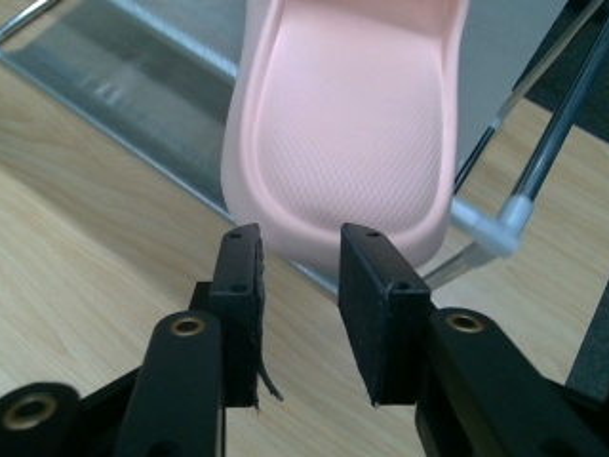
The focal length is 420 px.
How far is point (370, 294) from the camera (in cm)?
7.9
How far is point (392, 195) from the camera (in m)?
0.145
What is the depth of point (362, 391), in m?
0.326
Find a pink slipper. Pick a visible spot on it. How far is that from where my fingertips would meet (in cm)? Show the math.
Where the fingertips would meet: at (298, 252), depth ≈ 11.2 cm
Pink slipper: at (341, 136), depth ≈ 15.2 cm
Forward = object depth − fingertip depth = 15.2 − 11.2 = 4.0 cm
Right of the fingertips ≈ 1.9 cm
Down from the fingertips ≈ -4.0 cm
Distance = √(forward² + right² + down²) = √(4.0² + 1.9² + (-4.0)²) = 6.0 cm
